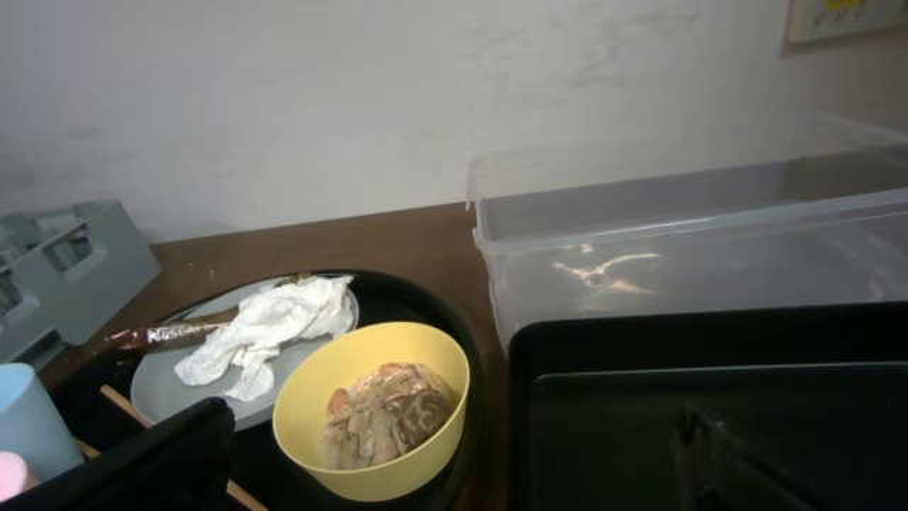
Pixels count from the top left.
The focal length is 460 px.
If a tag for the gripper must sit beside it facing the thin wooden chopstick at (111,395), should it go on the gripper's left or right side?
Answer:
left
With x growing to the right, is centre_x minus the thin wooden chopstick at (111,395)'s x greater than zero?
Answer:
yes
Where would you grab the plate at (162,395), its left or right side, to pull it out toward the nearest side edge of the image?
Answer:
left
